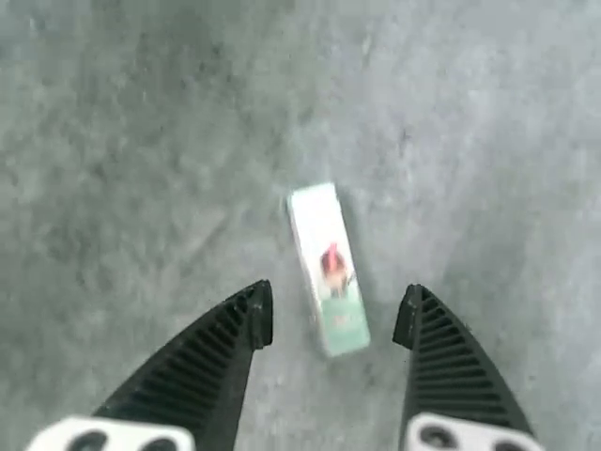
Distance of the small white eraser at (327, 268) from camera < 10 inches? yes
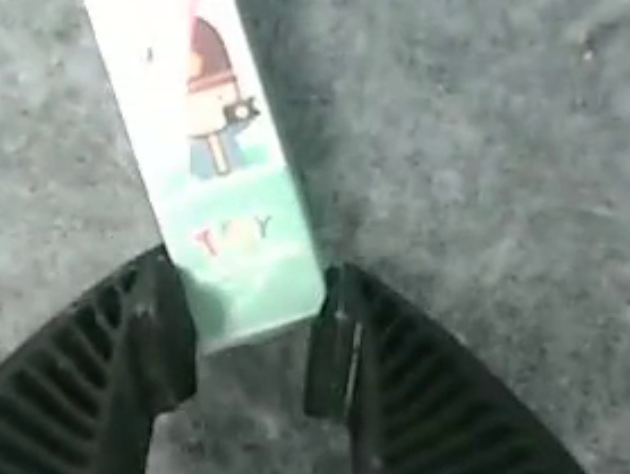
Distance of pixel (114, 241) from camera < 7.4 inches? yes
